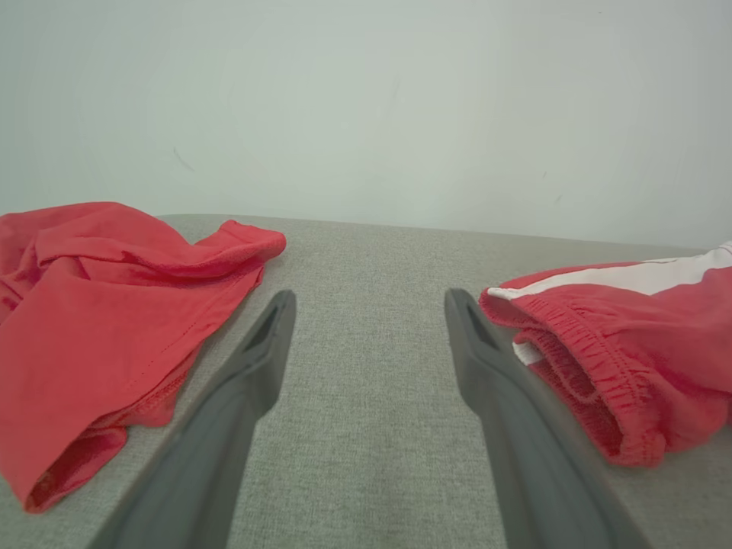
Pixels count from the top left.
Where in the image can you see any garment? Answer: <679, 359>
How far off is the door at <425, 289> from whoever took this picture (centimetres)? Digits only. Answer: not in view
